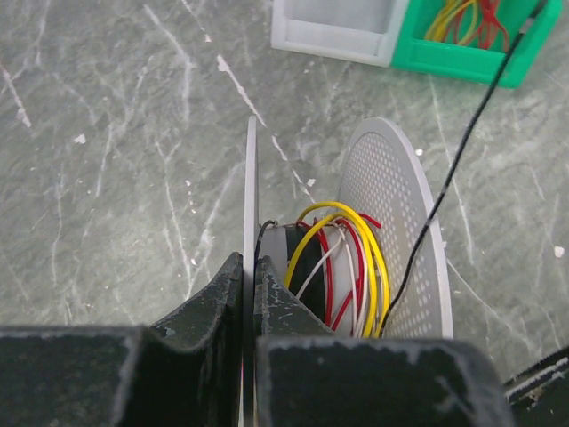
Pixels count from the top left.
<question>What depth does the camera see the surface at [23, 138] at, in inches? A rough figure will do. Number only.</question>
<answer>17</answer>
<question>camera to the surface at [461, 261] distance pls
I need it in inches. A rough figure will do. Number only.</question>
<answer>15</answer>
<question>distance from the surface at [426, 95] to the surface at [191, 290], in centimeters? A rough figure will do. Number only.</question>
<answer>31</answer>
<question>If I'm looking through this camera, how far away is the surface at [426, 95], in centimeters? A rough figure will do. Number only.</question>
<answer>40</answer>
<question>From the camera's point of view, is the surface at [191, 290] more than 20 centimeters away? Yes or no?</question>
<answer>yes</answer>
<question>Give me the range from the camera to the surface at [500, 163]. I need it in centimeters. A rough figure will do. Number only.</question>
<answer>39</answer>
